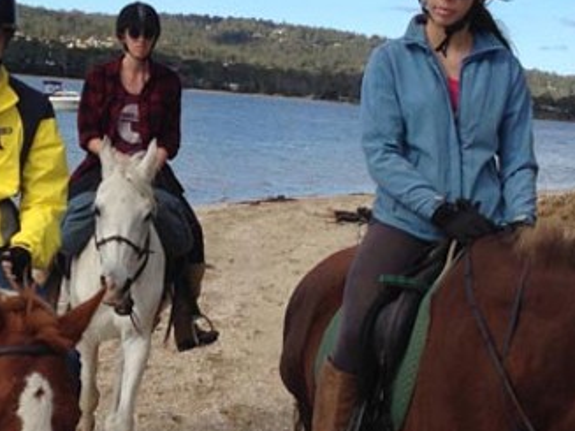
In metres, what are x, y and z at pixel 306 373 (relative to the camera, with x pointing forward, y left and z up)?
(5.50, -0.08, -0.72)

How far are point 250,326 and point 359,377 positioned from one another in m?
8.92

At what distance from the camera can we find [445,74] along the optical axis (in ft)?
15.9

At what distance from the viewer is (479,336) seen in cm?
421

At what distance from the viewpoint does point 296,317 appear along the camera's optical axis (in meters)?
5.76

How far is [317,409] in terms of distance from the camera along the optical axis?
478 cm

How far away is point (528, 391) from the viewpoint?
3.99m

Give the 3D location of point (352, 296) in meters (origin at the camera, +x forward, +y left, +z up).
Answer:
(4.66, -0.24, -0.31)

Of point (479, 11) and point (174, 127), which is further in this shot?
point (174, 127)

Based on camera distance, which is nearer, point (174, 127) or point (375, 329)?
point (375, 329)

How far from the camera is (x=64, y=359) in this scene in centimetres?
358

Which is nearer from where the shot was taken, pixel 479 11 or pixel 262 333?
pixel 479 11

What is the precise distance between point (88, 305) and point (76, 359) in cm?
23

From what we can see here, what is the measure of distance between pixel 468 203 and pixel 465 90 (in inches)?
20.1

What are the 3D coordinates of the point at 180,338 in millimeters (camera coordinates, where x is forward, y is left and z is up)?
(8409, 756, -871)

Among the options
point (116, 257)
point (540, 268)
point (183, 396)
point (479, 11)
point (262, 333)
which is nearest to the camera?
point (540, 268)

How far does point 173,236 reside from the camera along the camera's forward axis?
7886 mm

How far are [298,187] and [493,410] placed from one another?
122ft

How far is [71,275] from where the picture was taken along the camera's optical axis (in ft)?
25.7

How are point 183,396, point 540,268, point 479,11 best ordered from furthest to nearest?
point 183,396 → point 479,11 → point 540,268

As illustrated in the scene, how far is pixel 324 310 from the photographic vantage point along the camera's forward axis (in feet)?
17.9

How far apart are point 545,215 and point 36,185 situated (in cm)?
1569

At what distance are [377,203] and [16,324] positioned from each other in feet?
6.39
